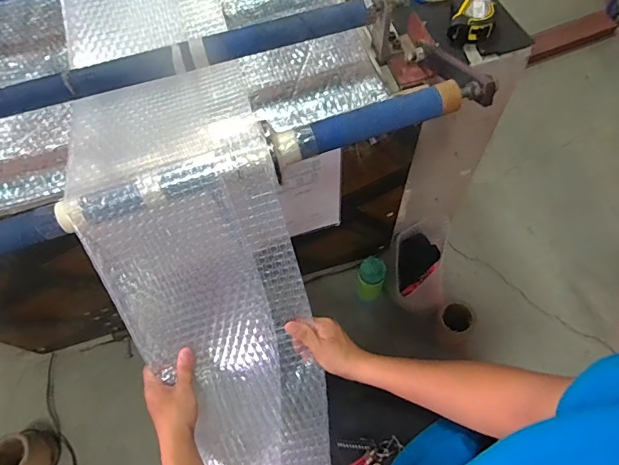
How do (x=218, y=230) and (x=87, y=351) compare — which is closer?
(x=218, y=230)

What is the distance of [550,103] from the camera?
144.9cm

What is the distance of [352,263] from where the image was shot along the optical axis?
3.738 feet

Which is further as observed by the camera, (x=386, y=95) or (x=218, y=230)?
(x=386, y=95)

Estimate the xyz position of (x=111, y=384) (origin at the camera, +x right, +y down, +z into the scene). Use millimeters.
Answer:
(-570, 438, 1213)

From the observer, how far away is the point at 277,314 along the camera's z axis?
0.56 metres

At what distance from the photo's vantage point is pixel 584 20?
5.458 feet

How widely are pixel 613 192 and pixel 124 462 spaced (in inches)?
66.97

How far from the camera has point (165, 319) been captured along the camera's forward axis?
0.53m

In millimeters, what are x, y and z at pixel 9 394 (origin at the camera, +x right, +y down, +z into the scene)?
(-902, 485, 1264)

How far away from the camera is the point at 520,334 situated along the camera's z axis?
4.031 feet

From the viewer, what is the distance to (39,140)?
0.63 metres

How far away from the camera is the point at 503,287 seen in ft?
4.17

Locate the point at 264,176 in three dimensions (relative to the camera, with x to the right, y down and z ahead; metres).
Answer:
(-0.051, -0.064, 0.480)

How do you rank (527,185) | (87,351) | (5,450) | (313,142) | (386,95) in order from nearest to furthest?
(313,142)
(386,95)
(5,450)
(87,351)
(527,185)

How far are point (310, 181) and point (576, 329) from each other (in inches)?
36.90

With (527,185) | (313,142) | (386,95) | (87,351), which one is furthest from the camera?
(527,185)

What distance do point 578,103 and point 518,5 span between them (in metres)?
0.74

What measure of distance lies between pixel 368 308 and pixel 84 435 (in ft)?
2.81

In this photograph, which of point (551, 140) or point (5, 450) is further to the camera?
point (551, 140)

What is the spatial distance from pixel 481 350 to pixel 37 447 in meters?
1.21

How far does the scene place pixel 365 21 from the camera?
571 millimetres

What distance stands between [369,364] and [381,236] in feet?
1.80
